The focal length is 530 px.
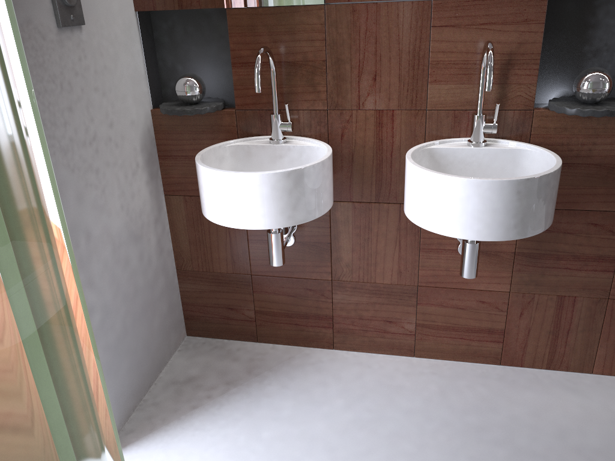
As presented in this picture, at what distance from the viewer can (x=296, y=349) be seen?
7.01ft

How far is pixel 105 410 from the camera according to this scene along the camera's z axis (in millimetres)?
344

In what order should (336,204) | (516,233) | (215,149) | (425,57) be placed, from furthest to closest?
(336,204) → (215,149) → (425,57) → (516,233)

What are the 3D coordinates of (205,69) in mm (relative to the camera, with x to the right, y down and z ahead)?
(-362, -569, 1885)

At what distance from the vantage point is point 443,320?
1.97 metres

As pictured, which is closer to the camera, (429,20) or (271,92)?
(429,20)

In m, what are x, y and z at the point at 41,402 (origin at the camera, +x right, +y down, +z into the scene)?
(-0.14, 0.09, 0.28)

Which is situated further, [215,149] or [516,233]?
[215,149]

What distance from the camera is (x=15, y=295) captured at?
0.26 m

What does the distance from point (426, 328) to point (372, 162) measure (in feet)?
2.20

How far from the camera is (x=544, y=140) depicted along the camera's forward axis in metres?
1.64

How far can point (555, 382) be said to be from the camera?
190cm

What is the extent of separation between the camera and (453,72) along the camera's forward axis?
5.28ft

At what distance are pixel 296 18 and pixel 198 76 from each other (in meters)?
0.38

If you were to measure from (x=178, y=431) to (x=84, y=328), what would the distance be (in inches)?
62.5

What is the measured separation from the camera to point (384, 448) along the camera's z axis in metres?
1.66

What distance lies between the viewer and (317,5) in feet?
5.29

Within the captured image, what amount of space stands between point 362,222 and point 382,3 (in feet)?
2.33

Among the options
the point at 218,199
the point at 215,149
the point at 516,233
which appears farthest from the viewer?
the point at 215,149

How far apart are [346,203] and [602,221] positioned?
0.82 meters

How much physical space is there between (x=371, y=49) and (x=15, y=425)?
155 centimetres

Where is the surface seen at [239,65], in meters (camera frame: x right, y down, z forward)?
(-0.22, -0.54, 1.74)

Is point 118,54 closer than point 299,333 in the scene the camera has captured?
Yes
